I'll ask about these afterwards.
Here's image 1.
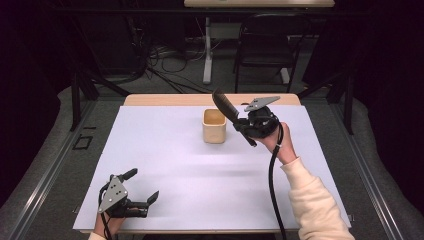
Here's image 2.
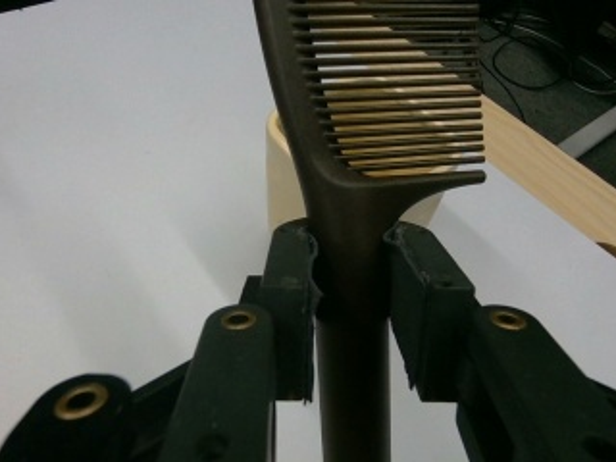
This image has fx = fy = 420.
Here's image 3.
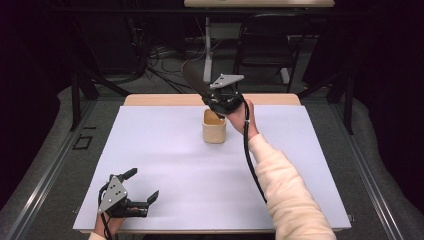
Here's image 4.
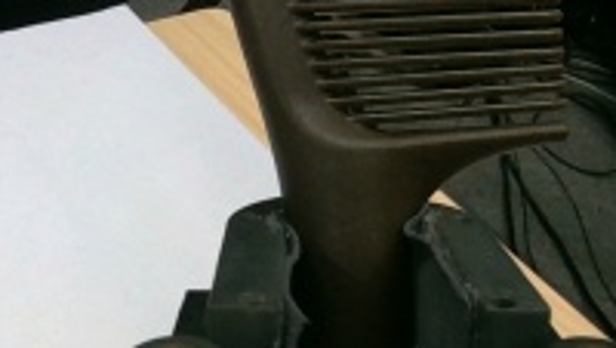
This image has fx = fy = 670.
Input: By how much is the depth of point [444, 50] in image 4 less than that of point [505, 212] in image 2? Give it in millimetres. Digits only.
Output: 225
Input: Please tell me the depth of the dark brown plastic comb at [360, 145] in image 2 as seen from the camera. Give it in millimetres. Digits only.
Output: 96
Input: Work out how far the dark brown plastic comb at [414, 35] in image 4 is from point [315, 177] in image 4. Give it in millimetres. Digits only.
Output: 25
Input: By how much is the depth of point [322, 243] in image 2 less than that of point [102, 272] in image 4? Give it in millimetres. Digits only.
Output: 242
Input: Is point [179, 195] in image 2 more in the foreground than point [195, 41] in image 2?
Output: Yes.
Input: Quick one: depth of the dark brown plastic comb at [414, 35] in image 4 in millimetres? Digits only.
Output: 99
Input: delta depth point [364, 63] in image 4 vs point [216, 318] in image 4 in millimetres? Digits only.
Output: 23
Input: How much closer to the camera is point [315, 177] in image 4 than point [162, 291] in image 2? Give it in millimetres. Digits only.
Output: 179
